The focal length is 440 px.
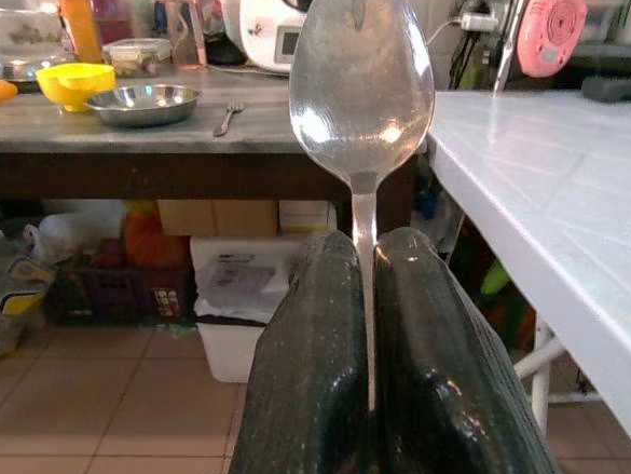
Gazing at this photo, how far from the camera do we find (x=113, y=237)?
130.6 centimetres

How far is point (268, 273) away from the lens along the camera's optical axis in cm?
105.2

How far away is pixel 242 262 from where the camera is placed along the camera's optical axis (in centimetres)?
109.5

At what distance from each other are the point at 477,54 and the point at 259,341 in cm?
103.1

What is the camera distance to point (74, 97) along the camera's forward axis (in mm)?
634

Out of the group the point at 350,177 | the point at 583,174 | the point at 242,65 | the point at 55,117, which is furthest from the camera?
the point at 242,65

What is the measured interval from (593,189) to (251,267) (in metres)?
0.81

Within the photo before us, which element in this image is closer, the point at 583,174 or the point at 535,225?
the point at 535,225

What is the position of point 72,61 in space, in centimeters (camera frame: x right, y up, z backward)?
(-45.4, 32.9, -82.0)

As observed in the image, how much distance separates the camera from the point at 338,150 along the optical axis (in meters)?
0.12

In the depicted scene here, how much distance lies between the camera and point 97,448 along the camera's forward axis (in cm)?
96.4

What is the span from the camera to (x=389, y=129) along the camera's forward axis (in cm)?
11.9

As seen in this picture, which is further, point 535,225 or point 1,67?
point 1,67

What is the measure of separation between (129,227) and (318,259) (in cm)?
123.6

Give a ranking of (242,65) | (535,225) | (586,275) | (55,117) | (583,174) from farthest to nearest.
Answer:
(242,65) > (55,117) > (583,174) > (535,225) > (586,275)

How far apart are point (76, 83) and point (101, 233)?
0.76 metres

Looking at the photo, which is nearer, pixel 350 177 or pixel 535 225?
pixel 350 177

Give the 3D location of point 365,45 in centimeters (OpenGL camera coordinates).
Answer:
(1.4, 5.3, -12.1)

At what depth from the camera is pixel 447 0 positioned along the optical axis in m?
1.08

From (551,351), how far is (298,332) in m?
0.69

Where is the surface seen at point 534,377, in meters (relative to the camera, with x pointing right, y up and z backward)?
(0.345, -0.221, -0.683)

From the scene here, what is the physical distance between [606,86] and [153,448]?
3.697ft

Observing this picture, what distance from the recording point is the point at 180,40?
973 millimetres
